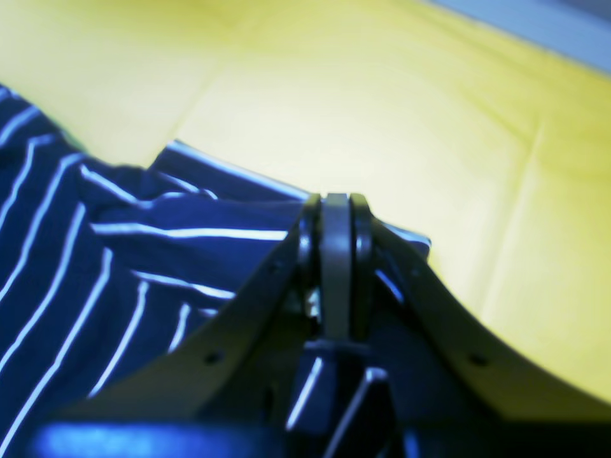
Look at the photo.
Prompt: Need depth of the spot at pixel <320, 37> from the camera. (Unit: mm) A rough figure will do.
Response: 319

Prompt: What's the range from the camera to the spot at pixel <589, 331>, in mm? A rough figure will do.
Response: 218

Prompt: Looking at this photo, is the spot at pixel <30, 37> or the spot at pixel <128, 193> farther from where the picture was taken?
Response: spot at pixel <30, 37>

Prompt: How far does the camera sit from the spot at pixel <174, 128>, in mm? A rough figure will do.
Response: 284

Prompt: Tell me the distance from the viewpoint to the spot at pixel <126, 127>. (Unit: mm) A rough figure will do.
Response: 286

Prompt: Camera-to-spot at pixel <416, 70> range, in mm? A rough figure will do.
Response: 304

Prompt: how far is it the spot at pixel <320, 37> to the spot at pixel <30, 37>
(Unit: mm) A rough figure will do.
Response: 249

